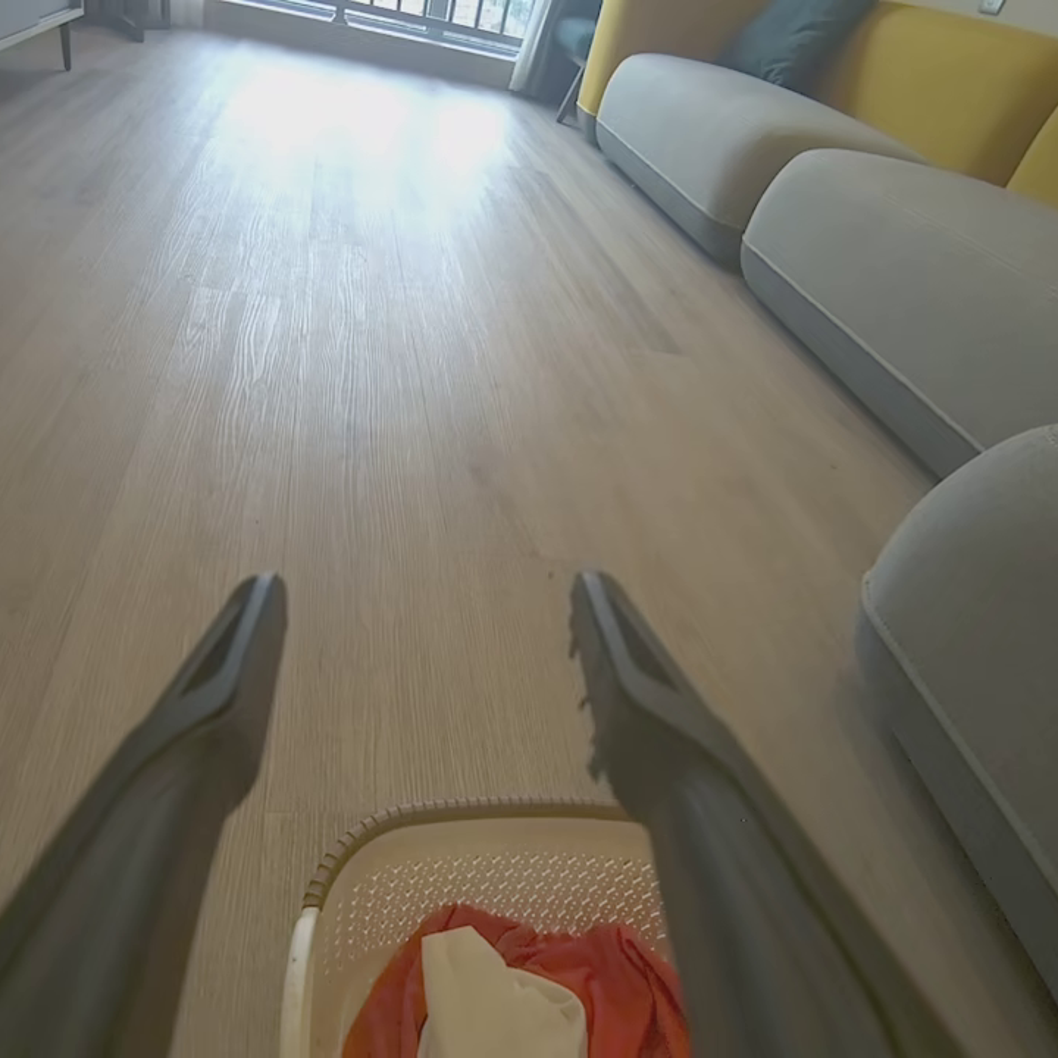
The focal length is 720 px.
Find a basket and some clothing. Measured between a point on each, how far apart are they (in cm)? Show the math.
Basket: at (542, 861), depth ≈ 45.0 cm
Clothing: at (503, 1011), depth ≈ 41.3 cm
Offset in the image plane ≈ 7.6 cm
Depth offset = 45.0 - 41.3 = 3.7 cm
Distance = √(offset in the image plane² + depth offset²) = √(7.6² + 3.7²) = 8.5 cm
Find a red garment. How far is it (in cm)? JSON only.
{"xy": [626, 989], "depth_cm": 43.2}
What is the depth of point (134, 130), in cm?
179.1
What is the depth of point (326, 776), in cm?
58.7
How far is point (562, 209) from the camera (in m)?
1.95
